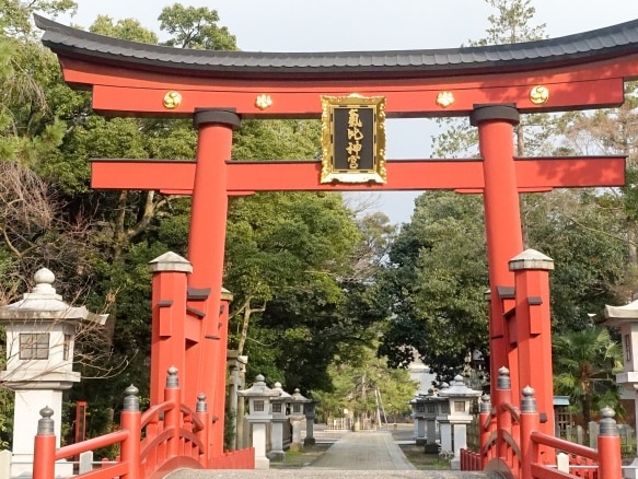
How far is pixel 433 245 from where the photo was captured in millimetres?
25188

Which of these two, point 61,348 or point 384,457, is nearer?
point 61,348

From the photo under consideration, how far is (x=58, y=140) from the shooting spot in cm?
1368

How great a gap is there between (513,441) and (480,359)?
723 inches

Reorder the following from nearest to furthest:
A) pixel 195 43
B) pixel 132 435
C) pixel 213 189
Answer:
pixel 132 435 < pixel 213 189 < pixel 195 43

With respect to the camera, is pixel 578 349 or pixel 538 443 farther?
pixel 578 349

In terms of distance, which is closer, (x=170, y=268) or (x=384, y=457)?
(x=170, y=268)

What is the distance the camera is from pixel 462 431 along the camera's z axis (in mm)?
21225

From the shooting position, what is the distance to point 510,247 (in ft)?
42.7

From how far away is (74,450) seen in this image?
25.4ft

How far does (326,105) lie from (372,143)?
841 millimetres

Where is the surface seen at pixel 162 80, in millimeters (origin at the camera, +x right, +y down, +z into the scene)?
(-2206, -2242, 13650)

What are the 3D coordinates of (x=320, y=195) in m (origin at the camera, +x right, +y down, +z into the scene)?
(0.03, -1.12, 24.56)

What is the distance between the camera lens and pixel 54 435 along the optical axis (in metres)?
7.57

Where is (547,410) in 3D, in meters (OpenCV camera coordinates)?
(2.65, 1.97, 11.57)

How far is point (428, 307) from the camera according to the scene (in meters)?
23.4

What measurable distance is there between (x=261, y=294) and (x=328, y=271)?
3.91 m

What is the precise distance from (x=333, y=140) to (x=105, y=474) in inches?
252

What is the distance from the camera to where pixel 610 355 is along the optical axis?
2187 cm

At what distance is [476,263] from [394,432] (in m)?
34.8

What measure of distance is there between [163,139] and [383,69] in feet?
29.8

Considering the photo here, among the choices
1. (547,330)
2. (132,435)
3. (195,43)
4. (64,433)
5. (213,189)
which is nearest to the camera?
(132,435)

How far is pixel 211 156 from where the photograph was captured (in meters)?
13.6
